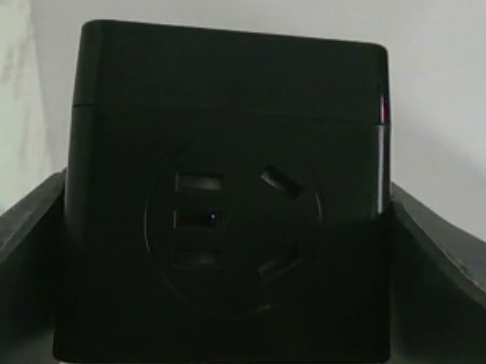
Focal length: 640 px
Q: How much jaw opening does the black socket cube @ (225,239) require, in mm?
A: 58 mm.
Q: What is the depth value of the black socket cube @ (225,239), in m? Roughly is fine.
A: 0.11 m.
